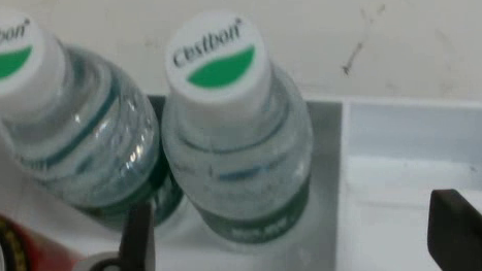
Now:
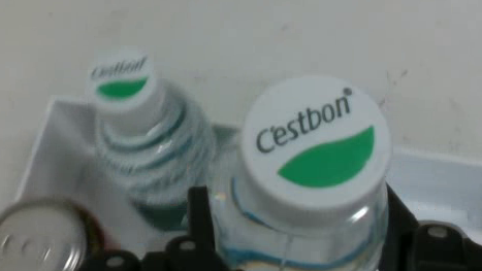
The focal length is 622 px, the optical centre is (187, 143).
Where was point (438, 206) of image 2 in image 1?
[436, 158]
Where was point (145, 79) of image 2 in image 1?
[30, 47]
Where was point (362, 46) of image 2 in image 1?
out of view
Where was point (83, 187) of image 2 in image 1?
[28, 190]
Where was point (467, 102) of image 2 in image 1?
[456, 33]
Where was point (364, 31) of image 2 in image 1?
out of view
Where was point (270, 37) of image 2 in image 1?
out of view
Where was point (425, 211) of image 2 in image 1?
[423, 165]
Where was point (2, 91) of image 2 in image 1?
out of view
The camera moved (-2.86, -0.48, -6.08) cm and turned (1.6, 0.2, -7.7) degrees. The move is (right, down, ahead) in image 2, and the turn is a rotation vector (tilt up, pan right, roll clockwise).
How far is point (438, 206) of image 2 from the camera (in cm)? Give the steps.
In image 1: (436, 158)
Lens distortion: small
With the camera's turn undone = (436, 158) rotated by (-1.6, -0.2, 7.7) degrees = (429, 208)
Shift in x = 429 - 438 = -9 px, too small to triangulate
Depth ~ 39.1 cm
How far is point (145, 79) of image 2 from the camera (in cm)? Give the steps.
In image 1: (30, 47)
Lens distortion: small
With the camera's turn undone = (30, 47) rotated by (-1.6, -0.2, 7.7) degrees = (41, 44)
Shift in x = 41 - 145 = -104 px
Pixels from centre = 41 - 187 = -146 px
Depth = (focal length * move right - pixels from centre * move ahead) / shift = (622 * (-2.86) - (-146) * (-6.08)) / (-104) = (-1778.92 - 887.68) / (-104) = -2666.6 / (-104) = 25.6 cm
